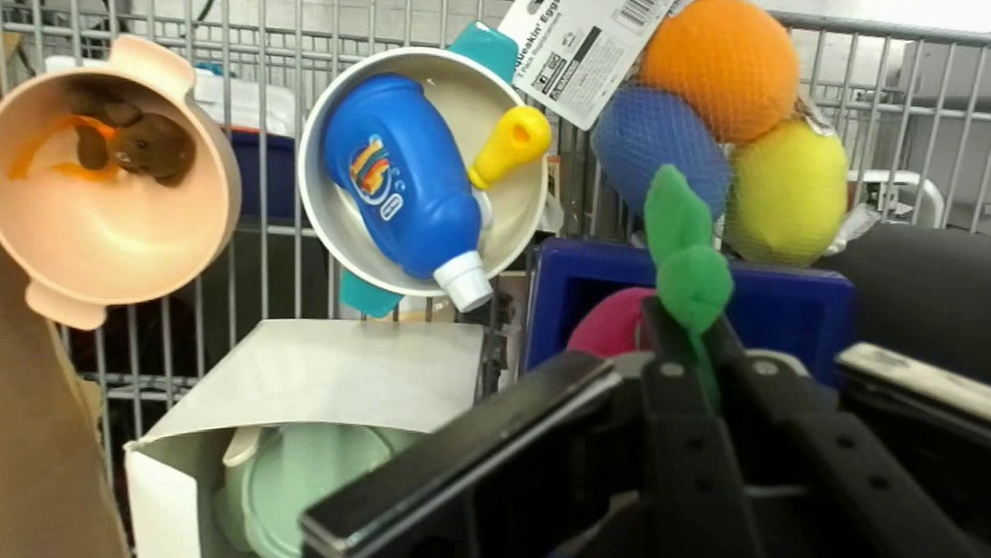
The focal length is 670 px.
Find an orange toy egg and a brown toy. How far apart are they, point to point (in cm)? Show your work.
Orange toy egg: at (721, 59), depth: about 33.6 cm
Brown toy: at (132, 139), depth: about 34.2 cm
Gap in the image plane: about 30.3 cm
Depth gap = 34.2 - 33.6 = 0.6 cm
Straight-line distance = sqrt(gap in the image plane^2 + depth gap^2) = sqrt(30.3^2 + 0.6^2) = 30.3 cm
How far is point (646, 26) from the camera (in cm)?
35.1
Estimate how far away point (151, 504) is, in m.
0.278
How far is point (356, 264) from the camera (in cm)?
34.3
